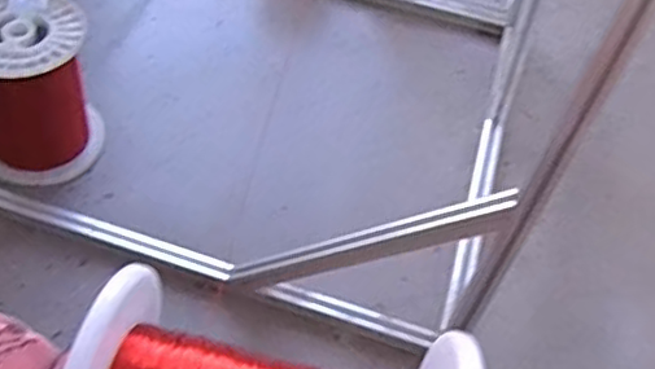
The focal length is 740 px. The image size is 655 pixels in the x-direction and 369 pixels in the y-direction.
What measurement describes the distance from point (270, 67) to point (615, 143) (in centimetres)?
65.2

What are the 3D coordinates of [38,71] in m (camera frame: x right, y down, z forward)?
(-0.411, -0.161, 1.023)

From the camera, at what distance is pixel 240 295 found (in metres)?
1.071

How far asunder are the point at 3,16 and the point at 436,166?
2.439ft

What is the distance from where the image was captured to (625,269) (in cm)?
123.0

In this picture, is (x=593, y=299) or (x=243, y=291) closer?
(x=243, y=291)

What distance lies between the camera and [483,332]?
1.096m

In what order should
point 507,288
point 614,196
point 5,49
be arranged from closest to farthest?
point 5,49 → point 507,288 → point 614,196

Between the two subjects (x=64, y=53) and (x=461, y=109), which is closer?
(x=64, y=53)

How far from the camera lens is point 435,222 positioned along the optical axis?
0.862 metres

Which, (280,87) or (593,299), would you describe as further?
(280,87)

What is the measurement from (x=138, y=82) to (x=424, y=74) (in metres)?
0.554

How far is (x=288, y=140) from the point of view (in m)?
1.328

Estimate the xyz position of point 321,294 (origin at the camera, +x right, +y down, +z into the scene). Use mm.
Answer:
(-10, 158, 1061)

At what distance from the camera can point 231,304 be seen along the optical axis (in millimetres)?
1076

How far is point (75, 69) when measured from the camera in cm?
113.5

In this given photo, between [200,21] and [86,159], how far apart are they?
1.477ft

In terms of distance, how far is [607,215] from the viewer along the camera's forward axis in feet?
4.216

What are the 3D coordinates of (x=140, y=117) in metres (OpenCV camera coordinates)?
(-0.333, -0.120, 1.296)

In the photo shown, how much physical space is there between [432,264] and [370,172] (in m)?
0.218

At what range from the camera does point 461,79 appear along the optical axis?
1.465 meters

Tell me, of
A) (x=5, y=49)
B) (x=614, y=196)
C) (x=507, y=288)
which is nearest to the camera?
(x=5, y=49)

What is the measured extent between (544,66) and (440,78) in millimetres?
201
